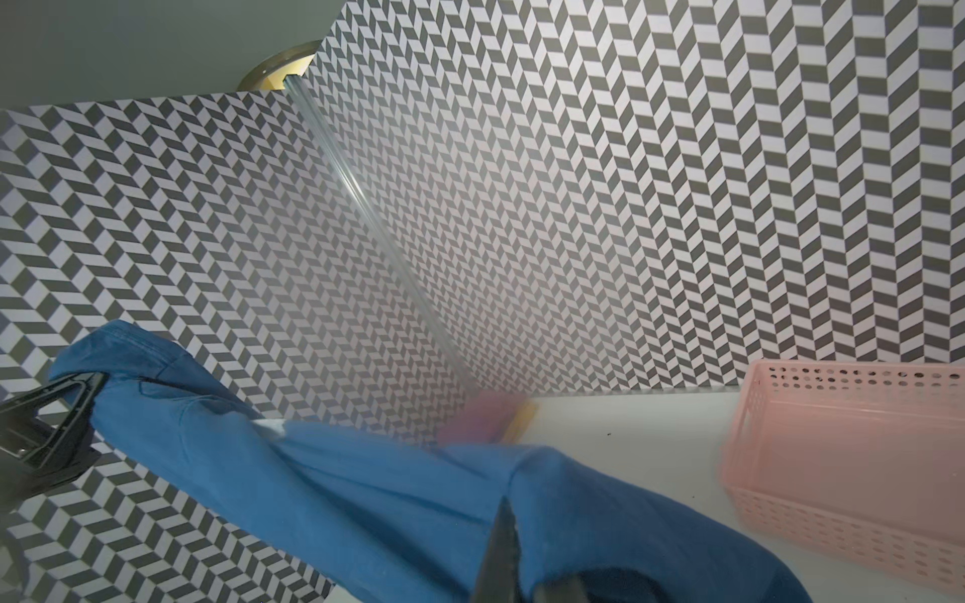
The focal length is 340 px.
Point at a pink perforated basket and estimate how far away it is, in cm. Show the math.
Pixel: (842, 472)
Endpoints: (842, 556), (847, 362)
Size in pixels = sqrt((847 - 842)^2 + (556 - 362)^2) = 194 px
Real size ≈ 24.8 cm
Depth = focal length * real size / size in pixels = 340 * 24.8 / 194 = 43.5 cm
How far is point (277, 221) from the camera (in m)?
0.716
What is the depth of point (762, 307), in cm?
53.9
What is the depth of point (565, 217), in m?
0.621
